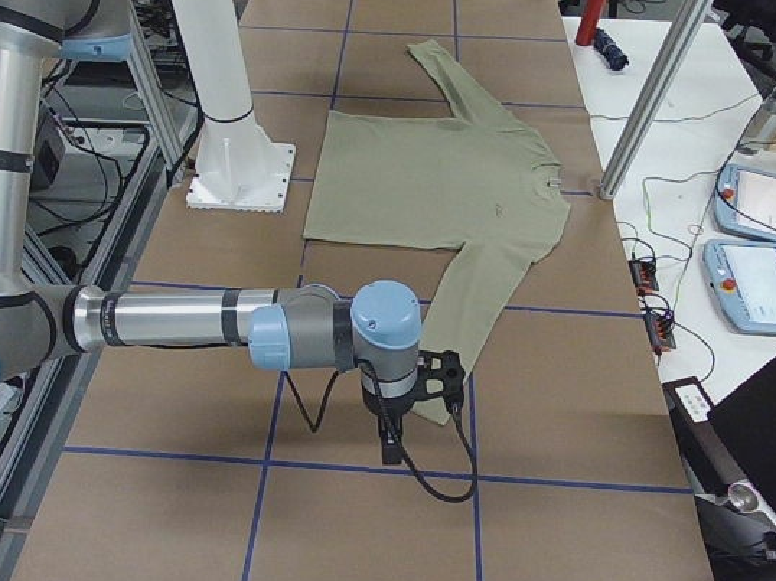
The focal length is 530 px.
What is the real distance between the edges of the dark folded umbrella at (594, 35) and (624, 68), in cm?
20.2
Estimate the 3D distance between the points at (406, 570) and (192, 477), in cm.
42.7
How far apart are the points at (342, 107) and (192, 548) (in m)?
1.329
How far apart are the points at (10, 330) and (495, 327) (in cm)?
91.6
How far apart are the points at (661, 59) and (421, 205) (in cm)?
61.5
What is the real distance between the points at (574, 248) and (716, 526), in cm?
67.4
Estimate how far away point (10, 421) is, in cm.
184.4
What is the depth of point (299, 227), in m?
1.380
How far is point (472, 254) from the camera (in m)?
1.321
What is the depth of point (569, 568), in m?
0.916
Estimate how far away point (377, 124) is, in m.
1.625
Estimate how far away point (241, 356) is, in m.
1.154
